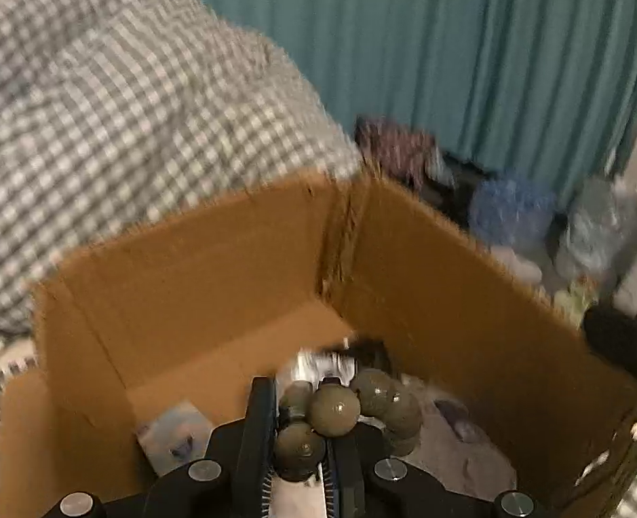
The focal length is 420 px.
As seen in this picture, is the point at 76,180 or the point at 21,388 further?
the point at 76,180

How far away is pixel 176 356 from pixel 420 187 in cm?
170.9

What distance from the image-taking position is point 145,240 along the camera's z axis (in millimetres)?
254

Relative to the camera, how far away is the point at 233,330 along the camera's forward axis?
1.171 ft

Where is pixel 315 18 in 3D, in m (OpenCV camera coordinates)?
(0.001, -0.907, 1.393)

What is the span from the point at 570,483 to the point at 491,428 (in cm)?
7.7

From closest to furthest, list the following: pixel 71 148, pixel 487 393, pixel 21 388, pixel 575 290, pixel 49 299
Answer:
1. pixel 21 388
2. pixel 49 299
3. pixel 487 393
4. pixel 71 148
5. pixel 575 290

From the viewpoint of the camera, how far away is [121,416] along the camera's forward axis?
262 mm

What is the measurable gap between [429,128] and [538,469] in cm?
206.6

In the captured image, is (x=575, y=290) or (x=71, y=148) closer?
(x=71, y=148)

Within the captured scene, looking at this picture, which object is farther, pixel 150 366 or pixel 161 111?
pixel 161 111

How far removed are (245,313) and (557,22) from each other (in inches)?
78.86

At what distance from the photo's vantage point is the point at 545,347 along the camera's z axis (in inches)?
8.61

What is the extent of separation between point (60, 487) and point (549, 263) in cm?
181.0

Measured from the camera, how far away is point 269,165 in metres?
0.41

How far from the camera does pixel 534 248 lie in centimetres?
164.3

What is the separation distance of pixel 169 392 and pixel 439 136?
2.13 metres

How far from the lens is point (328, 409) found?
9.6 centimetres

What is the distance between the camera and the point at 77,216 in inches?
12.04

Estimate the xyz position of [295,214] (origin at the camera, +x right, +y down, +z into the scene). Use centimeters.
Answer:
(-1.8, -3.4, 32.4)

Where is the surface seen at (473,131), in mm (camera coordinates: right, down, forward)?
(856, -709, 2129)

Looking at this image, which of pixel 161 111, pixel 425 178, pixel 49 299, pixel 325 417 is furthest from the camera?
pixel 425 178

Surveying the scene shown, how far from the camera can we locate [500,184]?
1.60 metres
